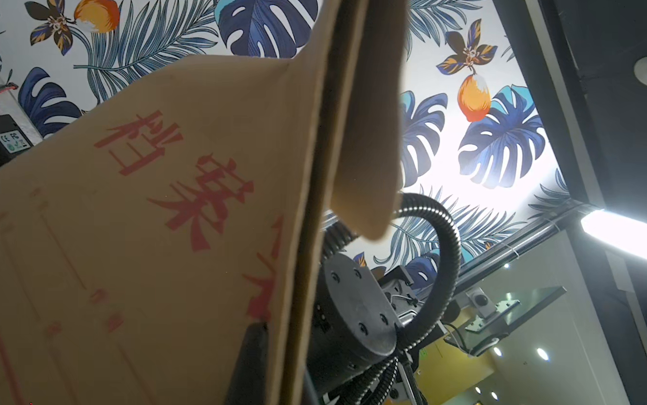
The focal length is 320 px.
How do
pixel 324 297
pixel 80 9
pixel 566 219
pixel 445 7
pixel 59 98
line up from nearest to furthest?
pixel 324 297
pixel 80 9
pixel 59 98
pixel 445 7
pixel 566 219

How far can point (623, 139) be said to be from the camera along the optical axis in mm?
2159

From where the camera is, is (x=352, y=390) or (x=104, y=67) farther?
(x=104, y=67)

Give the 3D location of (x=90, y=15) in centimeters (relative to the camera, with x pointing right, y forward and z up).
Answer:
(-46.8, 55.2, 35.1)

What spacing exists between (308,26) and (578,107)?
6.866 feet

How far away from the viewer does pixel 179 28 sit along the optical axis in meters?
0.597

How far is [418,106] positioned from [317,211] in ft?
2.358

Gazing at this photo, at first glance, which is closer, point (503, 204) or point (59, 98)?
point (59, 98)

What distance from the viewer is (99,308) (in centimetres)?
12.2

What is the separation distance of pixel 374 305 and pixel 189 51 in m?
0.601

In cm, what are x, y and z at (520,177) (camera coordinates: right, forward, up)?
(44.9, 84.1, 6.3)

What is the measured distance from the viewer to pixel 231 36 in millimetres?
623

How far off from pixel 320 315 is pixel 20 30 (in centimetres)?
77.8

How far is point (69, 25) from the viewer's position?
0.547 m

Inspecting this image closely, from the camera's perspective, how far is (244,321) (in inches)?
4.35

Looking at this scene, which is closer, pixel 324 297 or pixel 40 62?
pixel 324 297

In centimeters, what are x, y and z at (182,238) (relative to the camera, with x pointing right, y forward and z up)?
(-5.9, 12.9, -1.4)

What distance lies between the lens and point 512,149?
2.682 feet

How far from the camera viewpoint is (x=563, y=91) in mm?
2081

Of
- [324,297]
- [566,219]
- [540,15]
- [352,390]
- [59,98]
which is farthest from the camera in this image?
[540,15]

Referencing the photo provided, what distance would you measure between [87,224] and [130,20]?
62.5 centimetres

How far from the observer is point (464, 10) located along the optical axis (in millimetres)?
710

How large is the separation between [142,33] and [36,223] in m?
0.596
